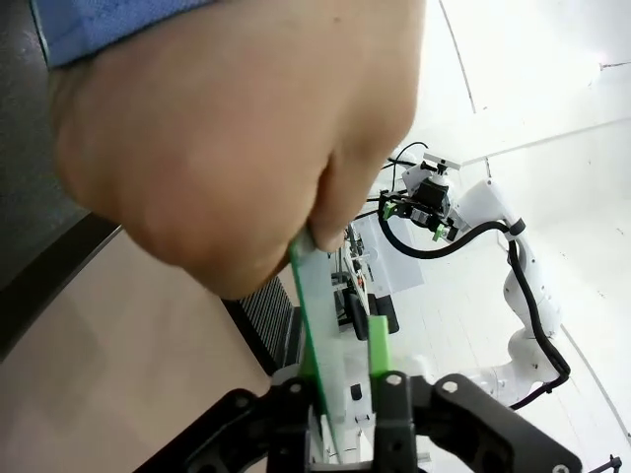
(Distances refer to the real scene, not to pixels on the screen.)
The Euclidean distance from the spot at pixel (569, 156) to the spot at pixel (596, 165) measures 0.60 metres.
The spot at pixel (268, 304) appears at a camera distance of 0.59 metres.
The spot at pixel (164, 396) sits 0.31 metres from the camera.
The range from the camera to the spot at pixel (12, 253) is 0.19 metres.
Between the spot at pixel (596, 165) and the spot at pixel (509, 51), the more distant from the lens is the spot at pixel (596, 165).
